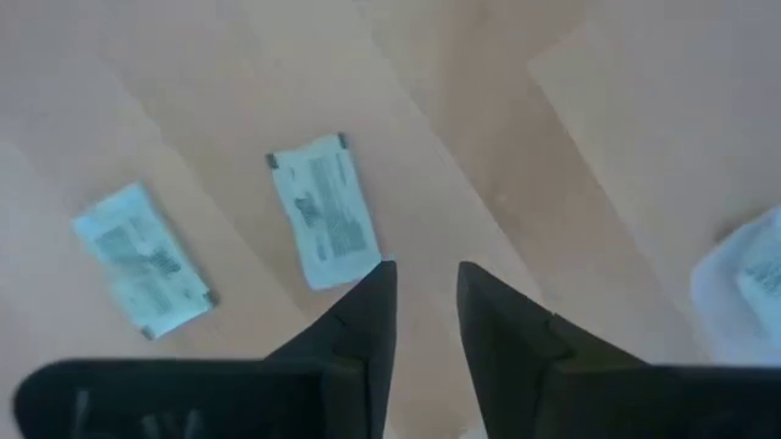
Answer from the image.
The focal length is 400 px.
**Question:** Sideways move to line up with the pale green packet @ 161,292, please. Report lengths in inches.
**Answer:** Estimate: 4.3 inches left.

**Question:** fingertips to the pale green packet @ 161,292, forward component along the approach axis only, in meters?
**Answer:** Approx. 0.050 meters.

